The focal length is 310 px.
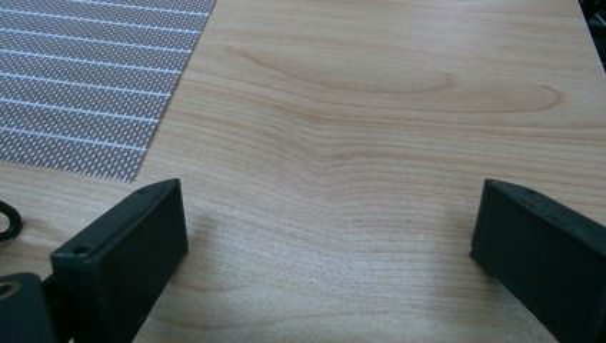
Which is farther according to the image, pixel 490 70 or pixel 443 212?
pixel 490 70

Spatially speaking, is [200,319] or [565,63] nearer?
[200,319]

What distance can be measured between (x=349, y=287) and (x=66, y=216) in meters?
0.095

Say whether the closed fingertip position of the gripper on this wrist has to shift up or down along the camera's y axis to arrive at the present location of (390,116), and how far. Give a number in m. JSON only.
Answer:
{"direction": "up", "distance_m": 0.028}

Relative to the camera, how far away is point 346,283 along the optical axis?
0.093 m

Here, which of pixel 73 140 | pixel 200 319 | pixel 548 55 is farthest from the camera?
pixel 548 55

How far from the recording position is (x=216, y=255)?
0.097 metres

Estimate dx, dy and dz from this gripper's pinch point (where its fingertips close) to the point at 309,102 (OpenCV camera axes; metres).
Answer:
(-0.006, -0.034, 0.011)

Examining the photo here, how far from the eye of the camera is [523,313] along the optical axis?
0.089 metres

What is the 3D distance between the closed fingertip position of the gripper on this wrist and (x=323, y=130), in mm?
22

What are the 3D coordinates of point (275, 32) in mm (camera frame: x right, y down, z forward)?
(-12, -63, 141)

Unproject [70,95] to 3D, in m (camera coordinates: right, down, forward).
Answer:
(-0.094, -0.031, 0.125)

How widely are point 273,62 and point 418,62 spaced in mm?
62

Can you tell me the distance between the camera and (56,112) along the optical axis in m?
0.121

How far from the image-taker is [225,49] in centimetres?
13.6

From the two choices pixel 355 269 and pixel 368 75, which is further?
pixel 368 75

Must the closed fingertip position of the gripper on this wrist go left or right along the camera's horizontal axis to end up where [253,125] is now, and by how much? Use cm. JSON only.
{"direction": "left", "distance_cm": 2.7}

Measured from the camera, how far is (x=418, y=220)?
0.333 feet

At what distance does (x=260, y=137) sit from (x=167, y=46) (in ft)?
0.214

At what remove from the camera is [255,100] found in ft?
0.405

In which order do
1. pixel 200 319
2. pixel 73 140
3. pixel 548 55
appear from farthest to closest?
pixel 548 55
pixel 73 140
pixel 200 319

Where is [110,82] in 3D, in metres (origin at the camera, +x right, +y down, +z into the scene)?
(-0.079, -0.037, 0.128)

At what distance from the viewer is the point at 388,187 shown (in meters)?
0.107

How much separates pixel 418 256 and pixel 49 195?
4.89 inches

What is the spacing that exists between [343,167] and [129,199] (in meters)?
0.067

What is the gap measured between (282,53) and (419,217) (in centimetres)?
8.8

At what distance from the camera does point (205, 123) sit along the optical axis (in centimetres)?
11.8
